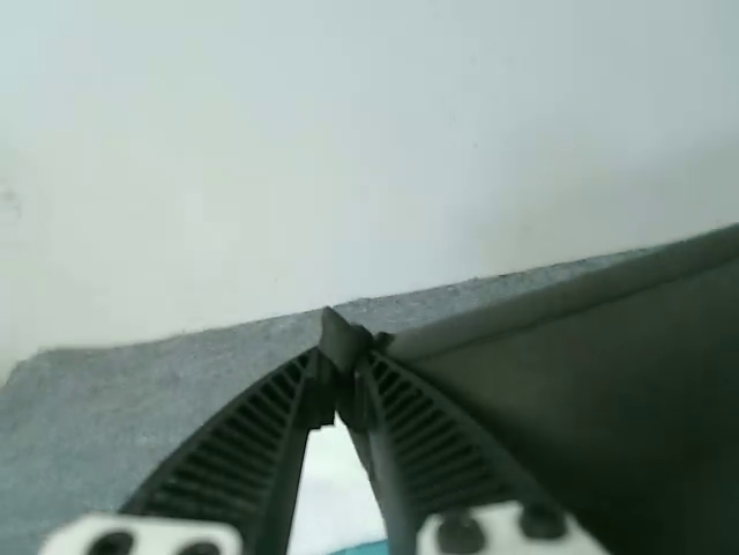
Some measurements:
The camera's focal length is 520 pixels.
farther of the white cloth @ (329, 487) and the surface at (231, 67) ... The surface at (231, 67).
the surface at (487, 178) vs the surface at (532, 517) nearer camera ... The surface at (532, 517).
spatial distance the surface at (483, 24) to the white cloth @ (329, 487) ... 309 millimetres.
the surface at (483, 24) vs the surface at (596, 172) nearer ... The surface at (483, 24).
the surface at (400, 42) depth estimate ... 355 millimetres.
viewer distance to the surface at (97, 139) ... 396 millimetres.
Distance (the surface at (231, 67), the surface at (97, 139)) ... 122 millimetres.
